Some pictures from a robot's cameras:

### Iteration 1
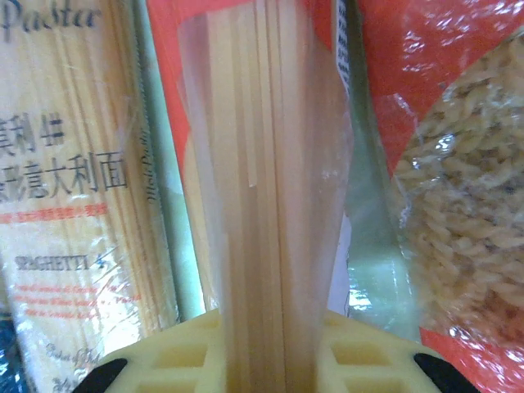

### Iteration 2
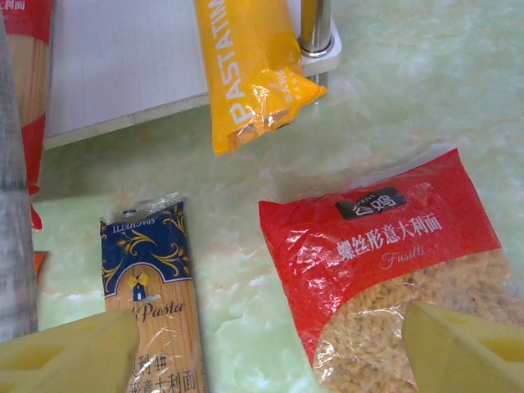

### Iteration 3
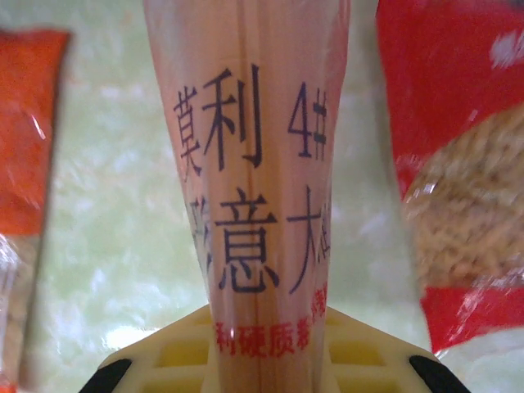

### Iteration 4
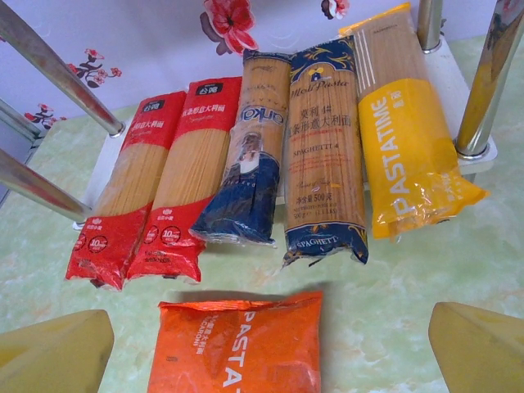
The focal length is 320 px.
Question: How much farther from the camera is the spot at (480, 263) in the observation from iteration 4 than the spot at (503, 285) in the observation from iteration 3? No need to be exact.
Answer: 12 centimetres

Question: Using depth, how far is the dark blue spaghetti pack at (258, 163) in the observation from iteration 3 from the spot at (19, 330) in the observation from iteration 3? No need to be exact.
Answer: 27 centimetres

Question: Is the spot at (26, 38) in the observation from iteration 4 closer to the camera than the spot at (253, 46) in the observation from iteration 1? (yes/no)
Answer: no

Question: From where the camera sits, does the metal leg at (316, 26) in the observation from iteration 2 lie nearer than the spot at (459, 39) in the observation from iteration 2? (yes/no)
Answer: yes

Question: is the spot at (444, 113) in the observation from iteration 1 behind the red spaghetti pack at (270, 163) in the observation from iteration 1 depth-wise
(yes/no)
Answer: yes

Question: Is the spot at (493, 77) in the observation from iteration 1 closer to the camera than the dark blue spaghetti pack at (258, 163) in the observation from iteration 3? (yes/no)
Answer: no

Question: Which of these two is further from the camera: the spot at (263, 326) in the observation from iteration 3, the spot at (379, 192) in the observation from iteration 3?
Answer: the spot at (379, 192) in the observation from iteration 3

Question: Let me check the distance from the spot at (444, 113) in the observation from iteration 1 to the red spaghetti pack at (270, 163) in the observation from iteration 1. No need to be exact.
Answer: 8 centimetres

